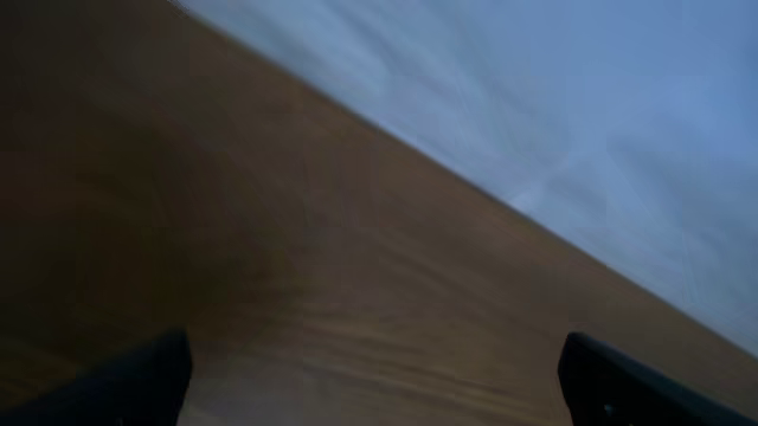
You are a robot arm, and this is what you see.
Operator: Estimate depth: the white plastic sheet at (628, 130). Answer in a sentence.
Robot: From the viewpoint of this photo, the white plastic sheet at (628, 130) is 43.0 centimeters away.
